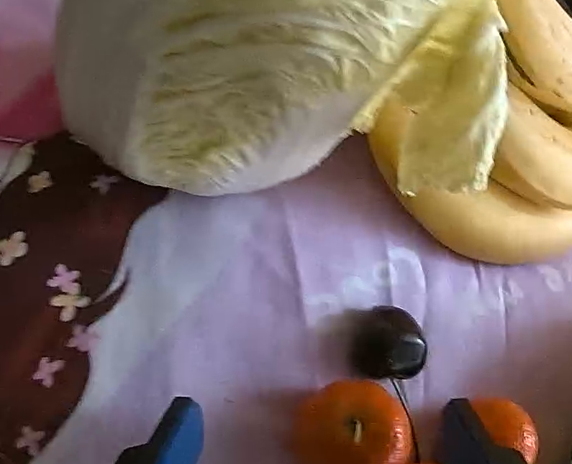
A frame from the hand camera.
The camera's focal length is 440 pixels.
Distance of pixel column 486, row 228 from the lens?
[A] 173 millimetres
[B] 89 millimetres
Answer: [A] 173 millimetres
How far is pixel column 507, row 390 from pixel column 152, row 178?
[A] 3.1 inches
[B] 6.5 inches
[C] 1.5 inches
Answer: [B] 6.5 inches
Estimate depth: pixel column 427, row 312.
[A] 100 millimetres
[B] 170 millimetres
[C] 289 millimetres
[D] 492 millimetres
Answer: [B] 170 millimetres
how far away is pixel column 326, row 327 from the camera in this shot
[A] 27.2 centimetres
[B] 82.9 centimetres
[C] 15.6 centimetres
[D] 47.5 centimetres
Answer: [C] 15.6 centimetres
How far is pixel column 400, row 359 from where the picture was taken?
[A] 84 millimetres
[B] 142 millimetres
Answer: [B] 142 millimetres
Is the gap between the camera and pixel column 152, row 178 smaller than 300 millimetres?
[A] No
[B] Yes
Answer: [B] Yes
